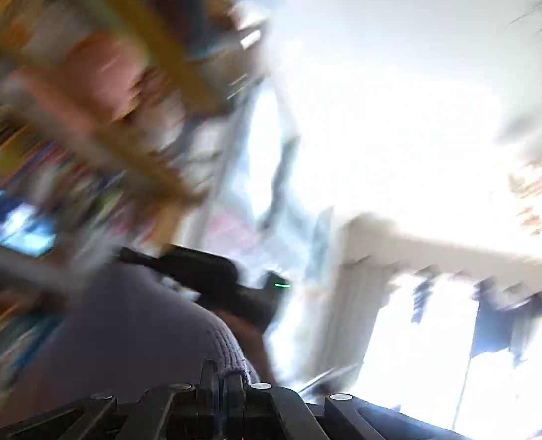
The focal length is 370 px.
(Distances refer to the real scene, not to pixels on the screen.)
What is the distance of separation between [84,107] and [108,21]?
0.773ft

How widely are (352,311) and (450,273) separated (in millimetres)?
931

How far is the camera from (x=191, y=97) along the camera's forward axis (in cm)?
93.6

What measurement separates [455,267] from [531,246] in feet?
2.254

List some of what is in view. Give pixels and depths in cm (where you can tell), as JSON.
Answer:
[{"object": "crowded wooden bookshelf", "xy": [35, 101], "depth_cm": 50.6}, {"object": "lavender knitted garment", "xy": [134, 333]}]

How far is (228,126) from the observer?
3.636 feet

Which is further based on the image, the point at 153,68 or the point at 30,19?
the point at 153,68

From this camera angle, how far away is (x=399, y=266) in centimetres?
309.0

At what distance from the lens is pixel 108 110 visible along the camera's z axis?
62.9 centimetres

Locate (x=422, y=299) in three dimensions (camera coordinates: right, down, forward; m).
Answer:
(1.289, 0.621, 2.894)

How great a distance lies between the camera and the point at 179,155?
34.27 inches

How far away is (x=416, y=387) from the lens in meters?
2.592

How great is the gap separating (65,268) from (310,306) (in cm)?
242.5

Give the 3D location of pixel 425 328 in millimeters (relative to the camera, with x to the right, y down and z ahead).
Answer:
(1294, 836, 2779)

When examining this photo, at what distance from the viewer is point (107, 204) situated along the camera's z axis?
0.664 m

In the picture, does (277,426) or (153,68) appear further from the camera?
(153,68)

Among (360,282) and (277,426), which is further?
(360,282)

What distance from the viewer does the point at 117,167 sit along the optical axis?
75.1 centimetres
